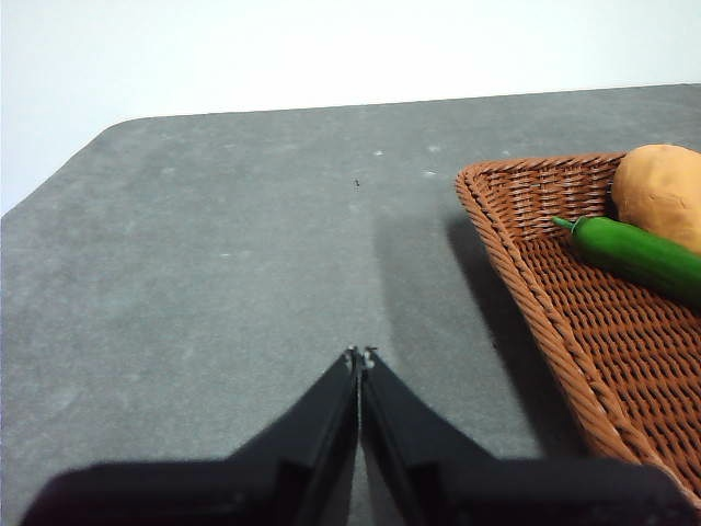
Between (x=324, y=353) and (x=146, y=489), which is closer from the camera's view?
(x=146, y=489)

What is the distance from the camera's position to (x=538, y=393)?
10.50 inches

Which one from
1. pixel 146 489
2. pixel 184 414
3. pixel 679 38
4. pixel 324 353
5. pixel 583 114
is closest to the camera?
pixel 146 489

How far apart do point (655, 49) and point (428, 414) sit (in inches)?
32.13

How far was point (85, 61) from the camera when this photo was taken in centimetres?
67.4

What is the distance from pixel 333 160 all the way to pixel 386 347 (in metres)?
0.308

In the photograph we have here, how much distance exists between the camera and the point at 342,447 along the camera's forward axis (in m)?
0.101

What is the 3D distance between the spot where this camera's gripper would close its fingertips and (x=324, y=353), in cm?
17.0

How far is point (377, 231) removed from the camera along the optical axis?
0.419m

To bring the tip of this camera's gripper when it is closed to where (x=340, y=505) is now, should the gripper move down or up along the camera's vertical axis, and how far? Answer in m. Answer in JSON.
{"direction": "down", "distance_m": 0.022}

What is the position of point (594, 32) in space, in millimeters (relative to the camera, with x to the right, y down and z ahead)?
(327, -322, 695)

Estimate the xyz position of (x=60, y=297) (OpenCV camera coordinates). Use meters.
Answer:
(-0.213, 0.024, 0.358)

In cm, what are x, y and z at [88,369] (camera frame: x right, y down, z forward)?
(-16.0, 6.3, 29.6)

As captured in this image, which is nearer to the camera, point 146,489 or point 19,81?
point 146,489

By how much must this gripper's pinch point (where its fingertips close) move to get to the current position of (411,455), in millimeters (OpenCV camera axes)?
(8, 4, -53)

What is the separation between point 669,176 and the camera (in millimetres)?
317

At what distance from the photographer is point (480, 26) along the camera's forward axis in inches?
26.85

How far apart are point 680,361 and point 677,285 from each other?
2.06 inches

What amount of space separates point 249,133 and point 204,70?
128mm

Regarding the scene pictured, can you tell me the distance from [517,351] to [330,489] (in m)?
0.229

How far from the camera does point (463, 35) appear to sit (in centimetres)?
68.6

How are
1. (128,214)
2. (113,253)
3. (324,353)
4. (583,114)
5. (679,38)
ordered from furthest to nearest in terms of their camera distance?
(679,38), (583,114), (128,214), (113,253), (324,353)

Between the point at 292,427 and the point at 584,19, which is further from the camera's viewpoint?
the point at 584,19

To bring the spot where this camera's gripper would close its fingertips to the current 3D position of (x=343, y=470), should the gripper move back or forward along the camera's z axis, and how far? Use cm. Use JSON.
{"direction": "back", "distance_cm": 3.0}

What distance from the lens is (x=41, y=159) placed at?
0.735 meters

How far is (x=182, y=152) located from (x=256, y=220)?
21.5 cm

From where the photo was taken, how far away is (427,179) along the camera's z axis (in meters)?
0.503
